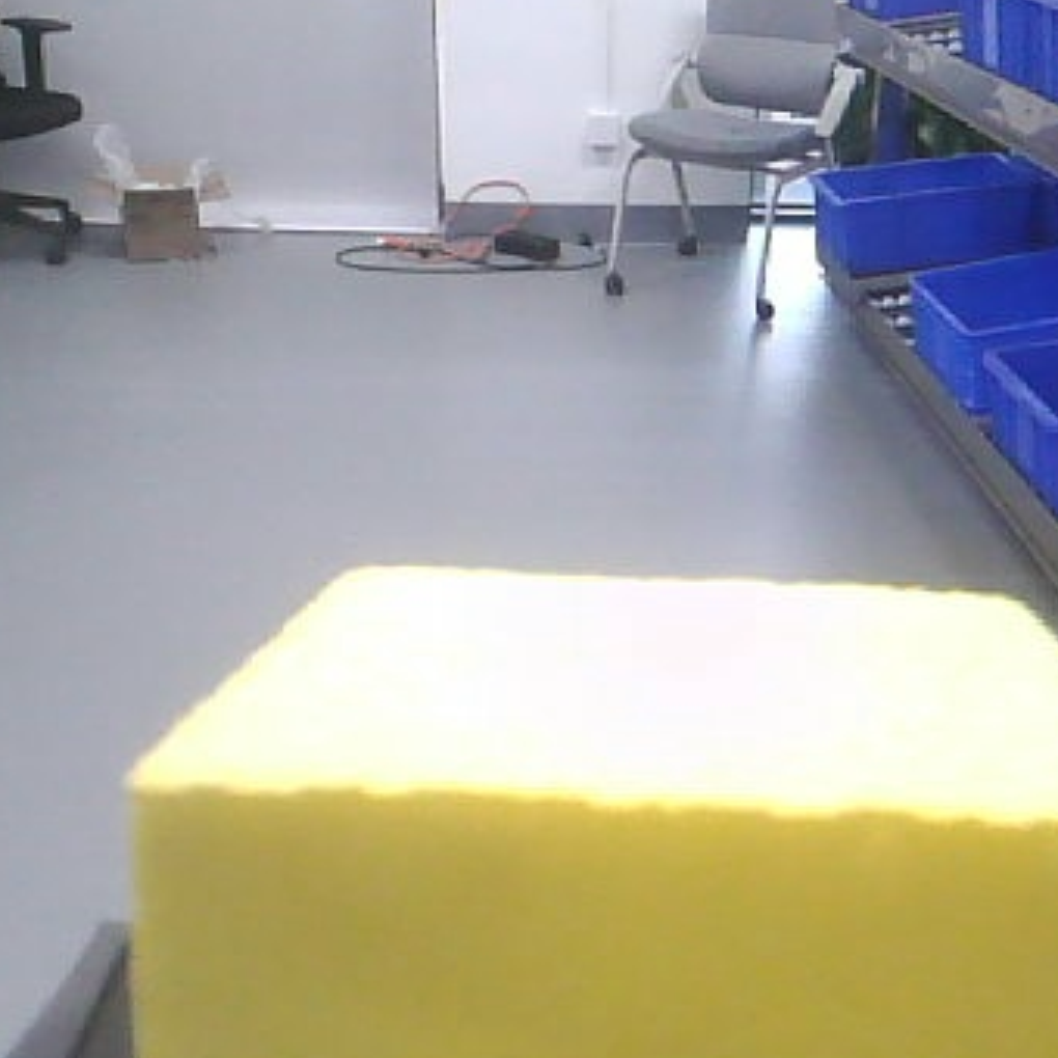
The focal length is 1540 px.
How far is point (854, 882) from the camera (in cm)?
7.2
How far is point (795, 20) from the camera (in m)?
4.058
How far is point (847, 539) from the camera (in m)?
2.621
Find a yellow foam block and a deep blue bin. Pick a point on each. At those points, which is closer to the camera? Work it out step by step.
Yellow foam block: pixel (679, 991), depth ≈ 7.4 cm
Deep blue bin: pixel (922, 213), depth ≈ 338.4 cm
Compare the depths: 7.4 < 338.4
Answer: yellow foam block
